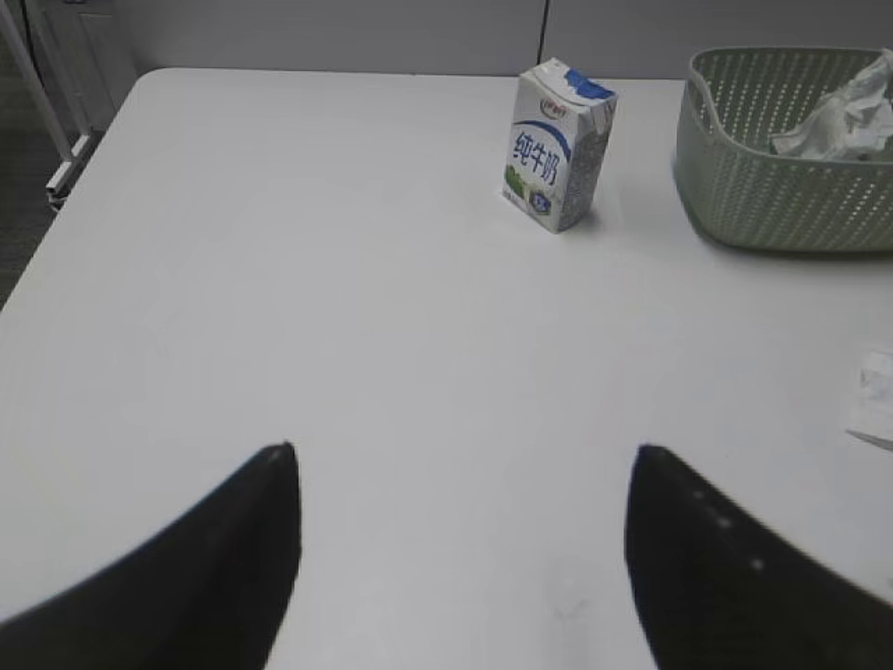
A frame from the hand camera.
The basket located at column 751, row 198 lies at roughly 19 inches from the camera.
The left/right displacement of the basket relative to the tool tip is 8 inches right.
